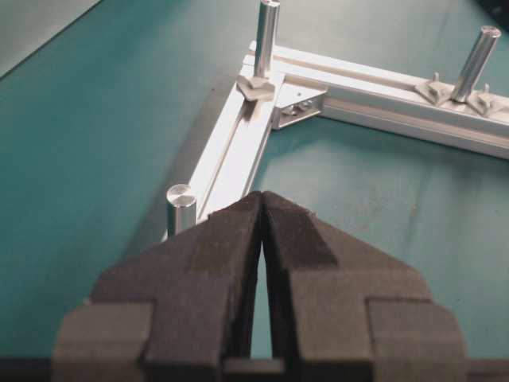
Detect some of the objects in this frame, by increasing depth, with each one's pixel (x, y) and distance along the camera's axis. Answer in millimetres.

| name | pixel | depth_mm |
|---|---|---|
| silver metal rod | [181, 203] | 196 |
| silver metal rod | [486, 42] | 305 |
| silver metal rod | [266, 64] | 345 |
| metal corner bracket | [277, 87] | 348 |

